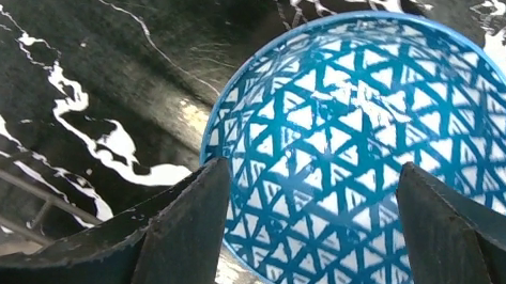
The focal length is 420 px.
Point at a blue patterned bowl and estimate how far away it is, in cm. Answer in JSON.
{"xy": [358, 94], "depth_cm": 18.3}
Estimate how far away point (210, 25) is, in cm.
18.5
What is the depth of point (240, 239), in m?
0.166
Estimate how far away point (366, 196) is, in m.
0.180
